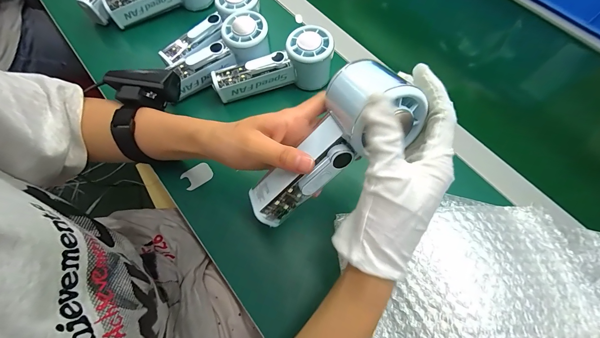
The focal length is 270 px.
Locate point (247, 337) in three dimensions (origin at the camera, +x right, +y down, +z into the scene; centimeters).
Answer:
(-7.7, 24.8, 40.0)

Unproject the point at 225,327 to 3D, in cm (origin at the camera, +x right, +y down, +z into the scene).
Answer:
(-10.6, 22.6, 38.6)

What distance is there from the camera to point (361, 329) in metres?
0.18

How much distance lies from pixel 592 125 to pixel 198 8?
3.474ft

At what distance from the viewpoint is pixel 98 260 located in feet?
0.73

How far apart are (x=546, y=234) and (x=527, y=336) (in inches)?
4.05

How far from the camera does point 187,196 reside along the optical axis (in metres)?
0.31

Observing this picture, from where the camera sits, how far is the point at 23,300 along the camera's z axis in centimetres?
16.4

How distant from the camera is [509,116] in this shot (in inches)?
36.47

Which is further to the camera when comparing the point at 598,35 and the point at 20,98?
the point at 598,35

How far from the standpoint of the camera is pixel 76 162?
283mm

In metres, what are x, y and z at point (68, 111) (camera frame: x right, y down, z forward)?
(-0.234, -0.059, 0.275)

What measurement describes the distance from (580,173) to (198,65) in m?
1.10

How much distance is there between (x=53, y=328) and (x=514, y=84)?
0.77 meters

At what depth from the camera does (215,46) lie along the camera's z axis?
1.124 ft

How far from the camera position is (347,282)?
0.616 feet

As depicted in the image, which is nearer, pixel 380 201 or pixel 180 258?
pixel 380 201

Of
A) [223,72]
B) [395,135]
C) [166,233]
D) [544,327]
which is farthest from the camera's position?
[166,233]

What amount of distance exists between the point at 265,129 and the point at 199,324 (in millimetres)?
321

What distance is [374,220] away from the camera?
0.17 metres

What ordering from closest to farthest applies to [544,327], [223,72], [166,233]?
[544,327] → [223,72] → [166,233]

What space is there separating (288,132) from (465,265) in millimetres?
205

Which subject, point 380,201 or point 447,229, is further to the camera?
point 447,229
